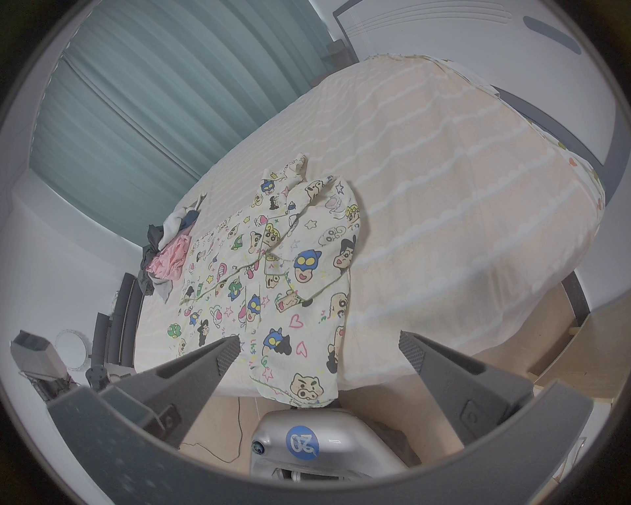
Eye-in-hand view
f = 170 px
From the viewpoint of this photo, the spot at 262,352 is 23.8 cm away.
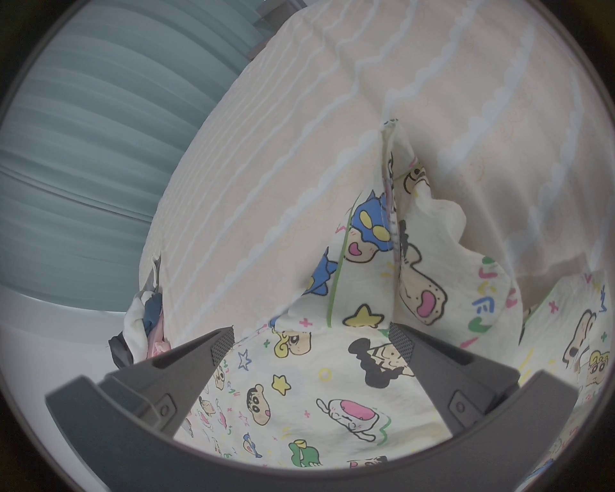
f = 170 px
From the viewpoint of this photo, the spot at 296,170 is 17.6 cm away.
